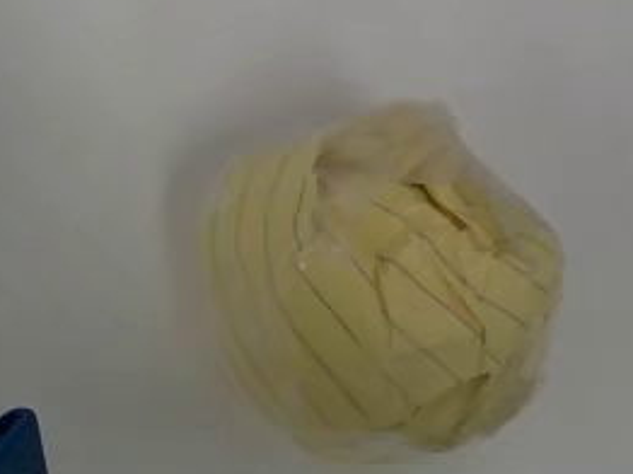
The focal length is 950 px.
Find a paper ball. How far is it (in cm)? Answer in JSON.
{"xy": [385, 274], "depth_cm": 15.2}
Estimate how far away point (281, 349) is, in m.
0.158
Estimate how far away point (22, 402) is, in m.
0.177
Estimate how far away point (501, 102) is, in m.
0.229
